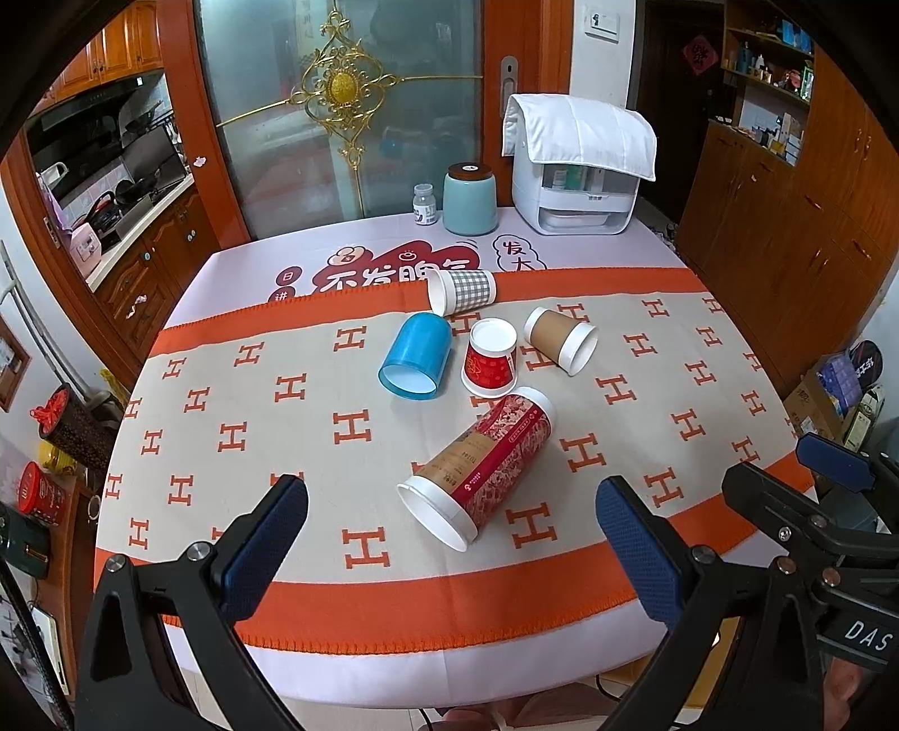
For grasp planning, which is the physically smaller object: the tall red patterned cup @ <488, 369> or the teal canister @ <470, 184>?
tall red patterned cup
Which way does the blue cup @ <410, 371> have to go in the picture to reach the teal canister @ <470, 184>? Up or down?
up
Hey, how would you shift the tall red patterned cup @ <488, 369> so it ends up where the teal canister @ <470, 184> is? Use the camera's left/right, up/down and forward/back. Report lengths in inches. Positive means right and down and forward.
[-0.2, -14.4, +7.2]
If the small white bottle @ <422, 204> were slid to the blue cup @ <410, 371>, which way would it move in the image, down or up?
down
